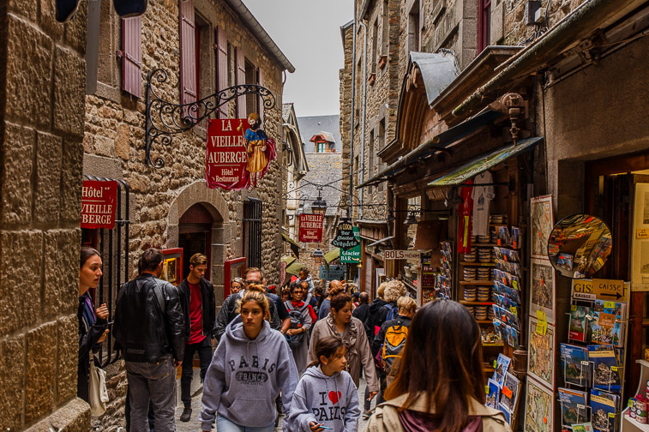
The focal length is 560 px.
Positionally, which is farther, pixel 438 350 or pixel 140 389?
pixel 140 389

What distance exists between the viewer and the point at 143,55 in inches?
282

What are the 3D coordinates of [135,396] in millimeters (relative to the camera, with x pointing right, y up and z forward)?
(-1607, -1536, 4751)

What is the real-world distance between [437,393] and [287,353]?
2475 mm

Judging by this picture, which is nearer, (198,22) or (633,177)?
(633,177)

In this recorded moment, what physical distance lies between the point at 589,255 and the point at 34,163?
3.55m

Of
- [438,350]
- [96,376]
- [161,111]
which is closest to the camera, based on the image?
[438,350]

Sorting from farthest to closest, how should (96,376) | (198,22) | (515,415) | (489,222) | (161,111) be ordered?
(198,22) > (161,111) > (489,222) > (515,415) > (96,376)

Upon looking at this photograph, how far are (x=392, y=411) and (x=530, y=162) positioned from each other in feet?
12.1

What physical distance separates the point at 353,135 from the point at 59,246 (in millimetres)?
19800

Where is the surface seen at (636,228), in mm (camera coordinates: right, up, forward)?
(2263, -89, 4157)

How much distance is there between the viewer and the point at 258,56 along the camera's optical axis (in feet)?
43.3

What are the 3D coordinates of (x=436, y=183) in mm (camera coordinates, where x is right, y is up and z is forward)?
(1025, 295, 5167)

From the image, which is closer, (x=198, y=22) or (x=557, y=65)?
(x=557, y=65)

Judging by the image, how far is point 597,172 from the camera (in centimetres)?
439

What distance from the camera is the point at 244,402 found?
3929 mm

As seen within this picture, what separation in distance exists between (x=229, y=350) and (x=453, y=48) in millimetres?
5855

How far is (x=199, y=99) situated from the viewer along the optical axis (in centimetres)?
965

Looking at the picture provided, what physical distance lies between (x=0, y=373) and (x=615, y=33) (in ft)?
12.5

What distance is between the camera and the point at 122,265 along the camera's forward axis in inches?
254

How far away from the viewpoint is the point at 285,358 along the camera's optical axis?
4144 mm

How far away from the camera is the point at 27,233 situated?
2.11 meters

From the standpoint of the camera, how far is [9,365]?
2023 millimetres
